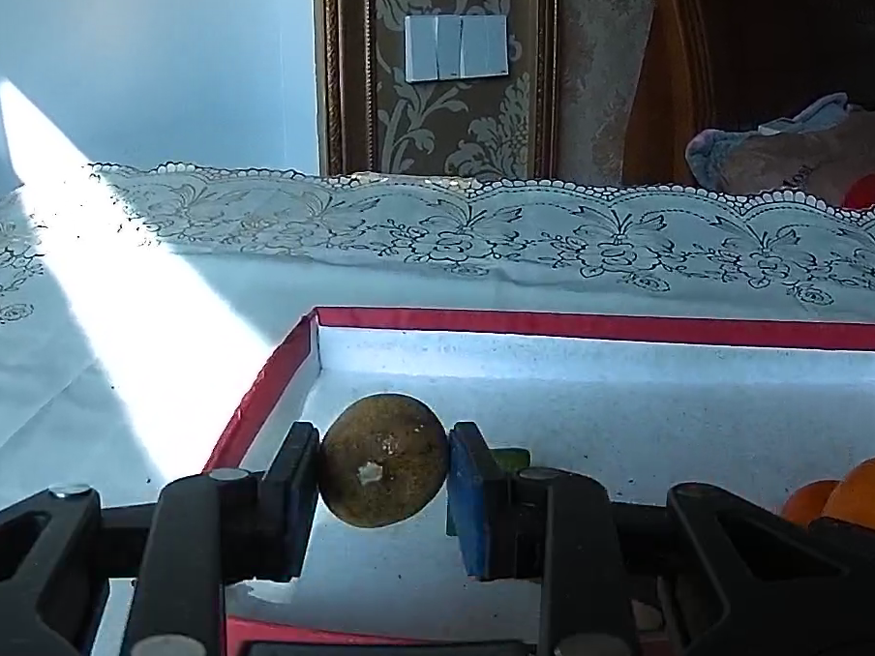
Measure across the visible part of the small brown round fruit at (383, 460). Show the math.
Physical span ≈ 2.8 cm
Endpoints: (383, 394), (383, 525)
Span in pixels = 525 - 394 = 131 px
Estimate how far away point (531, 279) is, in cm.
45.8
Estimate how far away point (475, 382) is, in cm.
34.5
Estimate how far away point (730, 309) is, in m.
0.413
